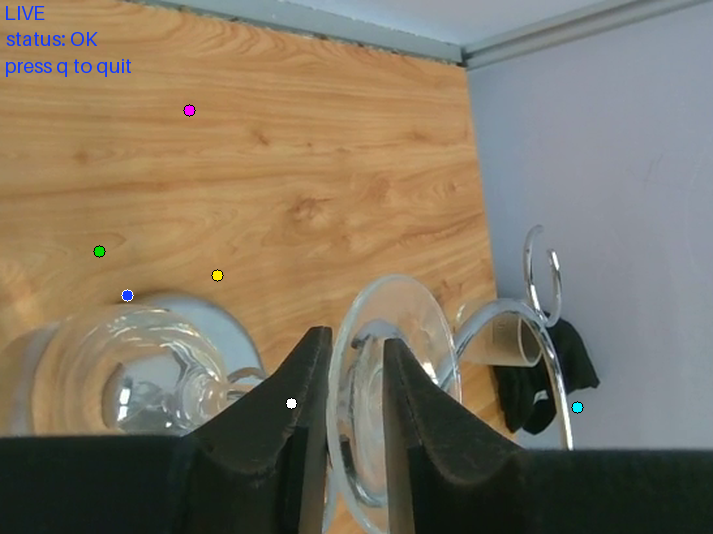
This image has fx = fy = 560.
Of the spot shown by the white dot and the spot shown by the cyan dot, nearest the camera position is the spot shown by the white dot.
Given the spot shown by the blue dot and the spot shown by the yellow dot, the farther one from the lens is the spot shown by the yellow dot.
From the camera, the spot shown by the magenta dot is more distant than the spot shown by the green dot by 5.8 cm.
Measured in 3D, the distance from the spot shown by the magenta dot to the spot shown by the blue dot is 13.6 cm.
